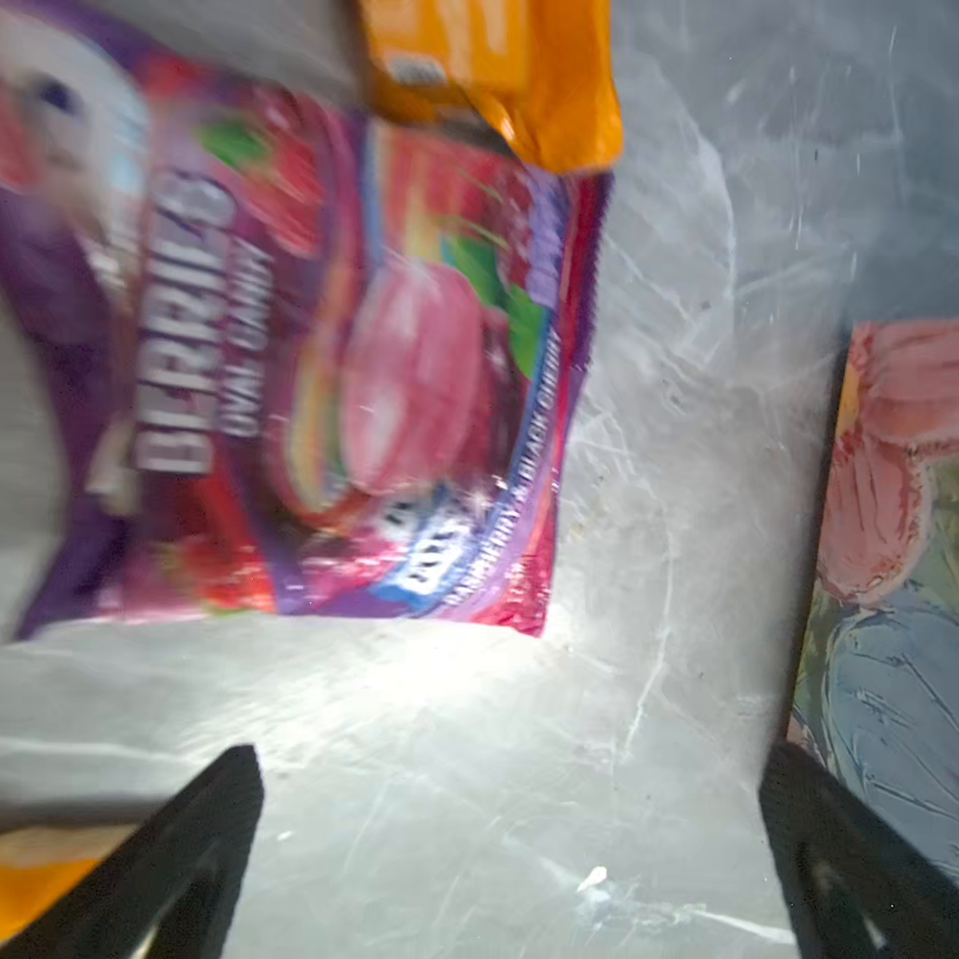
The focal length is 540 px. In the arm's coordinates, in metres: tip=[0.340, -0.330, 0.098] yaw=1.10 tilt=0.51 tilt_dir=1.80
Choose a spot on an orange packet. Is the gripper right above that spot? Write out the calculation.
Orange packet: pixel (514, 61)
Going straight down, the gripper lands at: (403, 602)
Offset right in the image ≈ 0.027 m
Offset up in the image ≈ 0.141 m
Image right, in the arm's axes = (cos(yaw), sin(yaw)) = (cos(1.10), sin(1.10)) = (0.454, 0.891)
Image up, in the arm's axes = (-sin(yaw), cos(yaw)) = (-0.891, 0.454)
Move = offset right × image right + offset up × image up = 0.027 × (0.454, 0.891) + 0.141 × (-0.891, 0.454) = (-0.113, 0.088) m
Target = tip + move = (0.340, -0.330) + (-0.113, 0.088) = (0.227, -0.242) m
Distance to move = √((-0.113)² + 0.088²) = 0.143 m
Lined up (within 0.02 m)? 0.143 ≥ 0.02, so no
